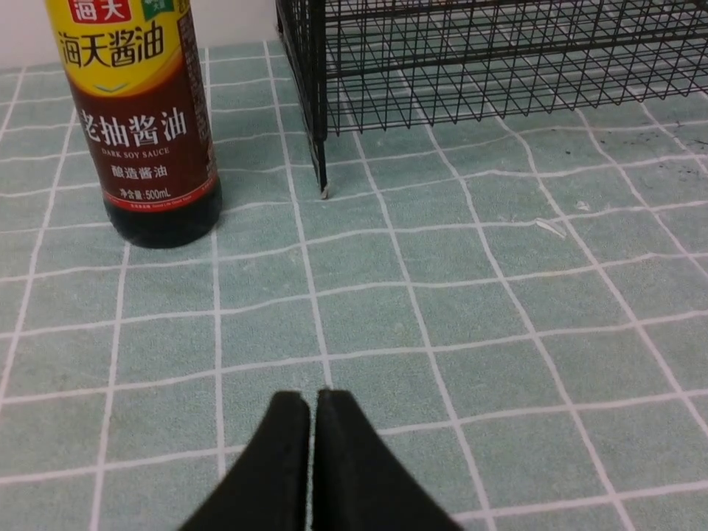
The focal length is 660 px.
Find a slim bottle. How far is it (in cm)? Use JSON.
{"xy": [147, 125], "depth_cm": 30.0}
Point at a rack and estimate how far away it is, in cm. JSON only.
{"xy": [487, 59], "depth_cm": 49.8}
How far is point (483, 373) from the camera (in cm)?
28.0
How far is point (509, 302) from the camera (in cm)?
31.1
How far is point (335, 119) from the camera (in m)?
0.440
